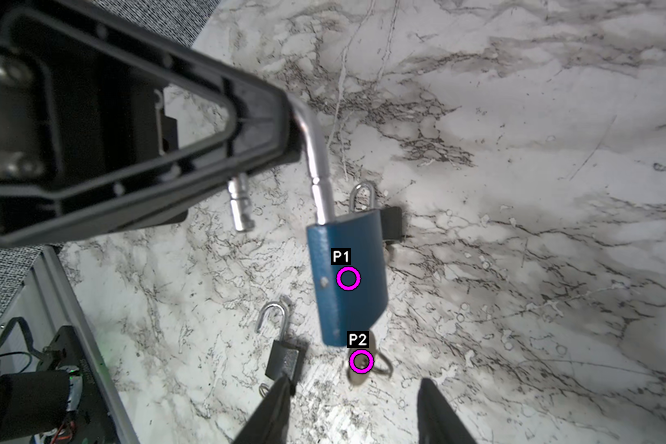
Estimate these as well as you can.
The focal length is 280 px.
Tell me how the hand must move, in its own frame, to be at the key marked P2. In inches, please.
right 0.1 inches / up 0.4 inches / forward 0.1 inches
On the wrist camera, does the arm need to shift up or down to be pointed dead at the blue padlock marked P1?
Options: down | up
up
